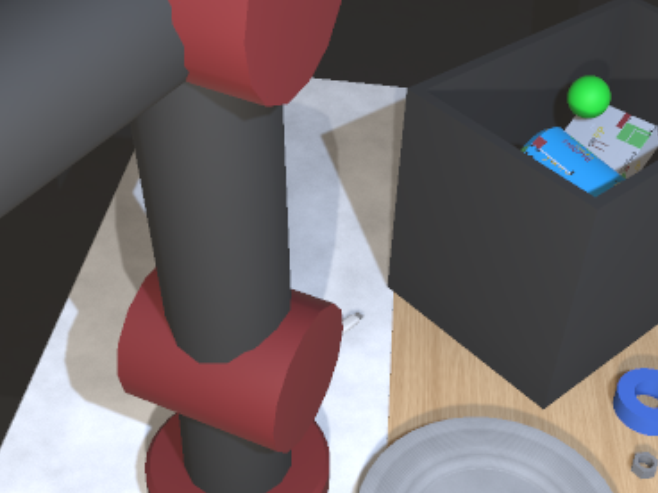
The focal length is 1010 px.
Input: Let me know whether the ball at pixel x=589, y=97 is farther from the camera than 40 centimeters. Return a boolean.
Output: True
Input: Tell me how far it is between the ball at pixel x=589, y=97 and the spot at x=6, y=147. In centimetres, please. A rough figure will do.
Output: Around 63 centimeters.
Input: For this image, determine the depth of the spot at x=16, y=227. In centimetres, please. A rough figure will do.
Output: Around 240 centimeters.
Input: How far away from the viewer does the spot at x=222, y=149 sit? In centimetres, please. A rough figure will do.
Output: Around 52 centimeters.
